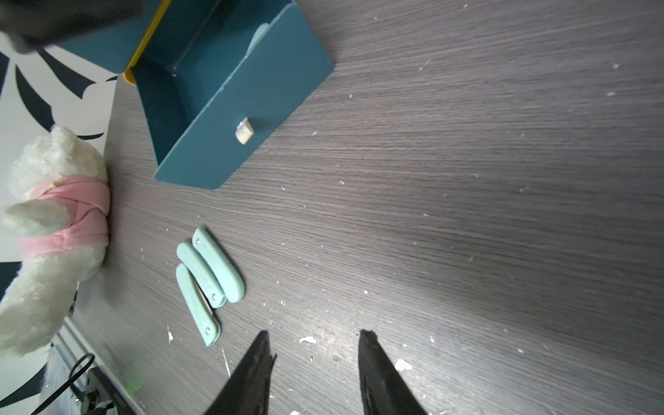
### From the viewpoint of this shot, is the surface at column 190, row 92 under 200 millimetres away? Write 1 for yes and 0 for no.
0

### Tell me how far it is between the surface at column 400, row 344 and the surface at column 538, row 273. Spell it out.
ninety-one millimetres

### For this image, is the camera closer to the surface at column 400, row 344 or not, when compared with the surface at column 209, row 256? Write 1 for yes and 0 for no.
1

